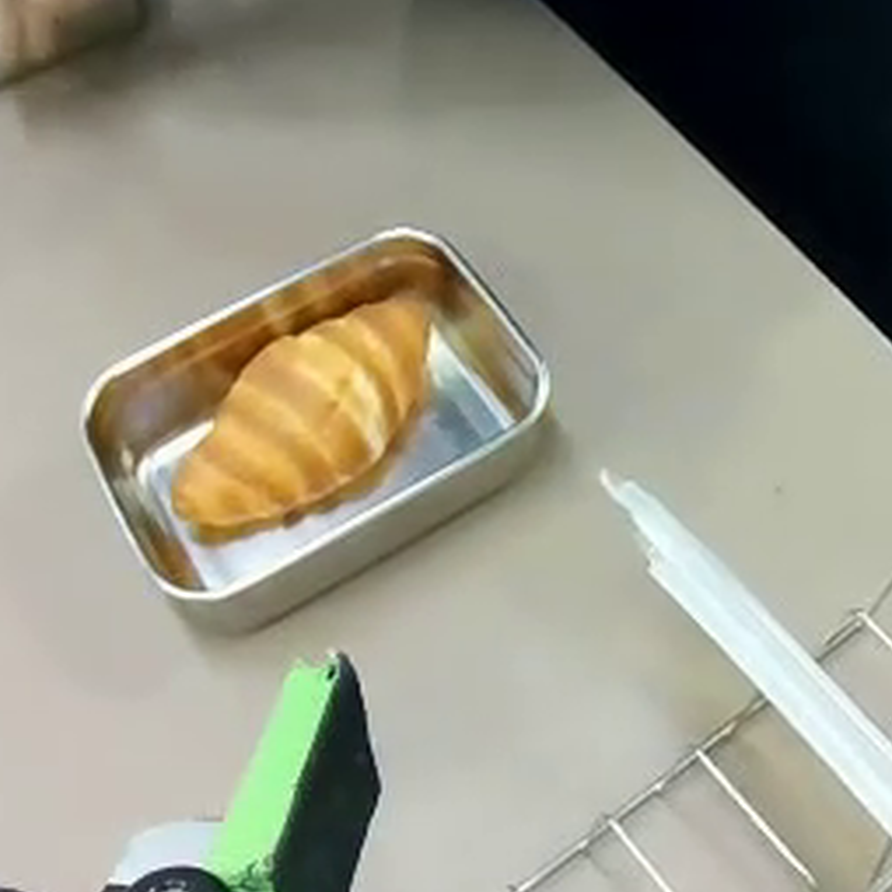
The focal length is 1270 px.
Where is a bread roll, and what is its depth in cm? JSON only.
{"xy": [327, 400], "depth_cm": 53.0}
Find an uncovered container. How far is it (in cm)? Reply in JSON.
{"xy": [148, 411], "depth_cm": 54.2}
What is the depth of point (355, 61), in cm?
72.5
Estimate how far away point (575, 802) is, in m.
0.469
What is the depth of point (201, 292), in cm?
62.1
